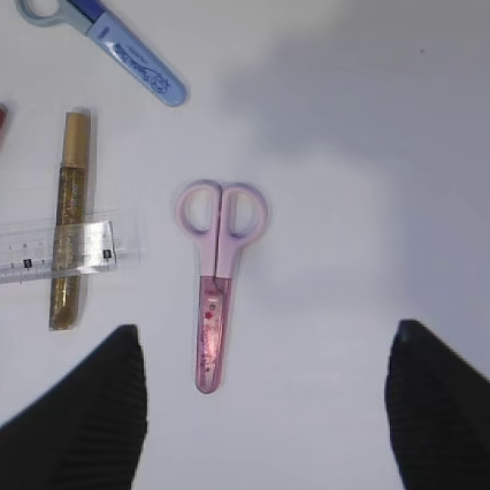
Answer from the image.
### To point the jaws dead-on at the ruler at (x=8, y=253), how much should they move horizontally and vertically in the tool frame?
15.1cm to the left and 8.9cm down

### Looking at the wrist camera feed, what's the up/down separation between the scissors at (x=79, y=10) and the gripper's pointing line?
4.7cm up

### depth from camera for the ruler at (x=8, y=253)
roughly 34.6cm

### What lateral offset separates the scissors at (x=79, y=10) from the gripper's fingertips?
10.2cm to the left

